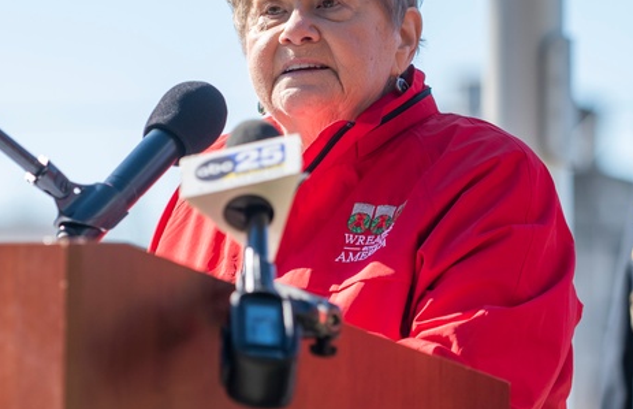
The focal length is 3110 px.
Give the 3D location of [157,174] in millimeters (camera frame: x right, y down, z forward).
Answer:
(-190, -36, 3730)

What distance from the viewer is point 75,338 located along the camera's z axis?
8.07 feet

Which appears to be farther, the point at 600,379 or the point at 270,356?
the point at 600,379

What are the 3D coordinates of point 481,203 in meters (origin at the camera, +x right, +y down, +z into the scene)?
(0.22, 0.00, 4.10)

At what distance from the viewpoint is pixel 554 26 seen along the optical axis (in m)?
9.32

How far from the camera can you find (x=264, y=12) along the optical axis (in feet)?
16.0

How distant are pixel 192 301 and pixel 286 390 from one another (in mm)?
259

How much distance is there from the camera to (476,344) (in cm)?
373

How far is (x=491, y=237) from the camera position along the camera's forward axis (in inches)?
156

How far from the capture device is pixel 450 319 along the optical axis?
376 centimetres

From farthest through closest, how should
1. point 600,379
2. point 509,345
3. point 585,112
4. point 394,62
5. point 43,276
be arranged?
1. point 585,112
2. point 600,379
3. point 394,62
4. point 509,345
5. point 43,276

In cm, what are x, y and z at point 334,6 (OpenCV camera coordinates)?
(3, -30, 476)

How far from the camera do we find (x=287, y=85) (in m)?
4.75

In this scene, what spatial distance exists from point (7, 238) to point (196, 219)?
221 cm

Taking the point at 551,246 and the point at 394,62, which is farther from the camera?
the point at 394,62

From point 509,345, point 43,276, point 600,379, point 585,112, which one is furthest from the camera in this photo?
point 585,112

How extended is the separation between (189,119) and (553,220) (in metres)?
0.62

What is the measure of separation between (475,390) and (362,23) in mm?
1337

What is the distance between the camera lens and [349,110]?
474 cm

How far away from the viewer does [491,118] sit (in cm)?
930

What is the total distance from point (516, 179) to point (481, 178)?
0.05 meters

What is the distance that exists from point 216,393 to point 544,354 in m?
1.10

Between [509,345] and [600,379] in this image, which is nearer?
[509,345]
